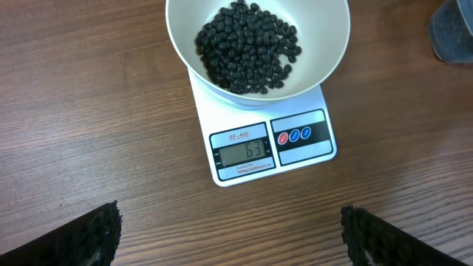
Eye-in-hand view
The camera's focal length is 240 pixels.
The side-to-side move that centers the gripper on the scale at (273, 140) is 4cm right.
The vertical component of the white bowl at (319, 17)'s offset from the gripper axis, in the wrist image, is 7cm up.
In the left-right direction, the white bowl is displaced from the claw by 9cm right.
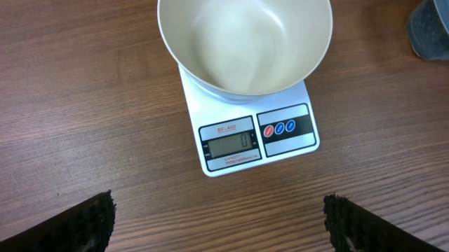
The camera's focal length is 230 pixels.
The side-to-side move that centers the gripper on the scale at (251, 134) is 3cm right.
